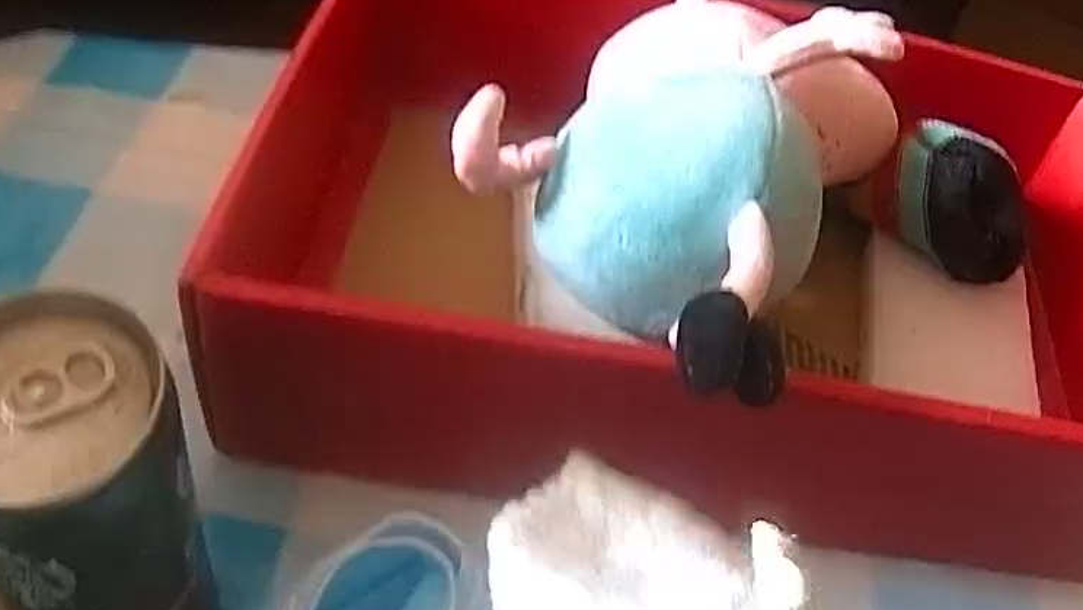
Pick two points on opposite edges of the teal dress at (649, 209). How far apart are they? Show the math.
Real span ~ 7.5 cm
Opposite edges: (538, 251), (817, 148)
Span in pixels = sqrt((817 - 538)**2 + (251 - 148)**2) = 297 px
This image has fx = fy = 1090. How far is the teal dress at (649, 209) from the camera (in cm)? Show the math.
Depth = focal length * real span / span in pixels = 1090 * 7.5 / 297 = 27.5 cm
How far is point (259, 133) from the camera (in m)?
0.27
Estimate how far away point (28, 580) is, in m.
0.18
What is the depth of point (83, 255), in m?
0.31
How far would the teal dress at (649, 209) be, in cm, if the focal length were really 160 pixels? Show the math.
Depth = focal length * real span / span in pixels = 160 * 7.5 / 297 = 4.0 cm
